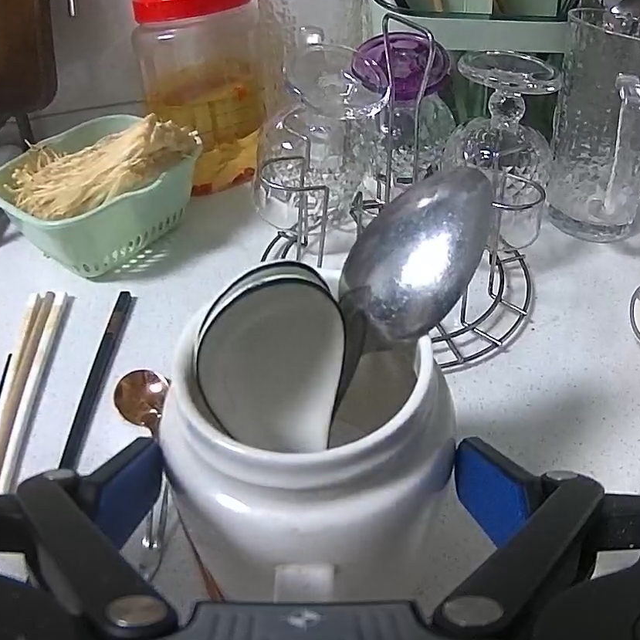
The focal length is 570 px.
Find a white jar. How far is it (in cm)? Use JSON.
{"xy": [295, 526], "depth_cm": 11.4}
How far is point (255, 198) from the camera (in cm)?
43.7
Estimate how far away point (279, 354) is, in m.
0.14
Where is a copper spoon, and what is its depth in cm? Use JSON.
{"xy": [140, 391], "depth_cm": 28.9}
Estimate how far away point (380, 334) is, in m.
0.14
